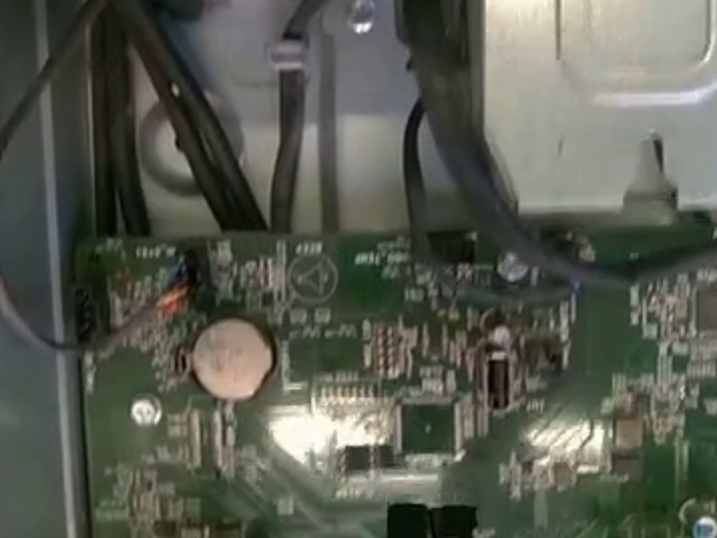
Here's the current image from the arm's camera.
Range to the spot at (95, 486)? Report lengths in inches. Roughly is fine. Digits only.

8

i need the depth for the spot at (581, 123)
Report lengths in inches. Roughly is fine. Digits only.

5

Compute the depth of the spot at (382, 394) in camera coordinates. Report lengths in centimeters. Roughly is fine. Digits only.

20

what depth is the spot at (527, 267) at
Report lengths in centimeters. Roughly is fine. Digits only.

20

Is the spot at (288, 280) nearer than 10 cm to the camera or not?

No.

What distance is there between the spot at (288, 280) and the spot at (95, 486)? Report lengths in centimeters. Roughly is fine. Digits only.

7

